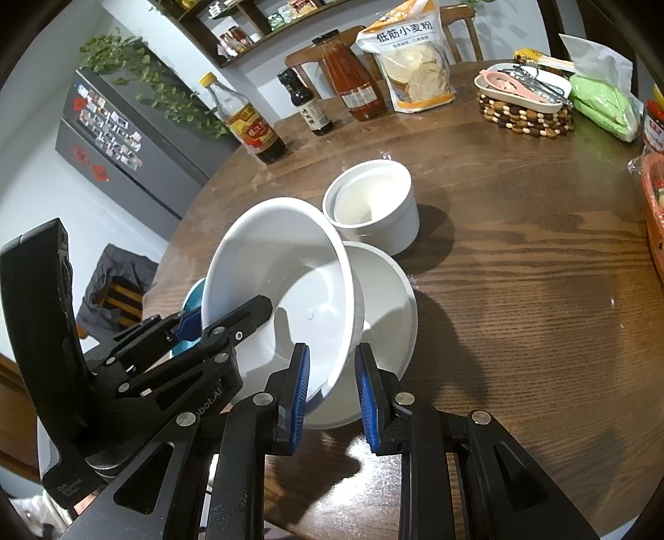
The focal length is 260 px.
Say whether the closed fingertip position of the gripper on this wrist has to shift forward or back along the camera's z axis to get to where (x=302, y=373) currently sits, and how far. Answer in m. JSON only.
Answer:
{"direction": "back", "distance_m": 0.034}

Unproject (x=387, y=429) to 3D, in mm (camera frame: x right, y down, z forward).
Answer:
(17, 44, 67)

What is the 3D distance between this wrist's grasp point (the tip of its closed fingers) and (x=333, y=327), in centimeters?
2.2

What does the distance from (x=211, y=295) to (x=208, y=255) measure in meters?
0.316

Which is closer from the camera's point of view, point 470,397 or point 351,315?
point 351,315

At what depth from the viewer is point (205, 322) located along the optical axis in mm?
154

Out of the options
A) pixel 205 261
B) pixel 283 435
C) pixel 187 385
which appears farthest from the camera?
pixel 205 261

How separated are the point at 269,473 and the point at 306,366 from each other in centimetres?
17.8

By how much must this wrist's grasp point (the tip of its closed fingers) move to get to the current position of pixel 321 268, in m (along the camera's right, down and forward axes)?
(-0.006, -0.046, 0.028)

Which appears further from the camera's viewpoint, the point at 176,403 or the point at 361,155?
the point at 361,155

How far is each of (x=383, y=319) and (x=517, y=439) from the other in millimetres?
136

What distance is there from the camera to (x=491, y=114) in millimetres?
247

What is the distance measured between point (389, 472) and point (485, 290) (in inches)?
6.40

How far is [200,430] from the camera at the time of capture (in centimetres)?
6.3

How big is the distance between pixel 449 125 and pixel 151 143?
52.08 inches

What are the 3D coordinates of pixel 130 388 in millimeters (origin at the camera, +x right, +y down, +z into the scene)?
(-90, 47, 82)

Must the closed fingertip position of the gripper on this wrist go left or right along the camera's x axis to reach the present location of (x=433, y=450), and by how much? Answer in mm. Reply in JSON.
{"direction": "right", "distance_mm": 26}

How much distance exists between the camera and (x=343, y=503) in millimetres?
151

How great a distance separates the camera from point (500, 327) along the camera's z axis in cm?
16.3

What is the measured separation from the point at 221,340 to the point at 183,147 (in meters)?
1.411

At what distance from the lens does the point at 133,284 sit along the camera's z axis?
89.3cm

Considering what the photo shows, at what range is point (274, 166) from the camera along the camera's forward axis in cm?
47.2

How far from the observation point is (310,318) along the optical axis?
159mm

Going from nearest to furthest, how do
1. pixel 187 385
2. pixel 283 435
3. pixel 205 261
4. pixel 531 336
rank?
pixel 283 435 < pixel 187 385 < pixel 531 336 < pixel 205 261

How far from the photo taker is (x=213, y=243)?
1.465 ft

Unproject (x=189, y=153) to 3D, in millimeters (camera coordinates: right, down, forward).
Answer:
(-756, -706, 1104)

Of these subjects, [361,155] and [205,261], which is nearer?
[361,155]
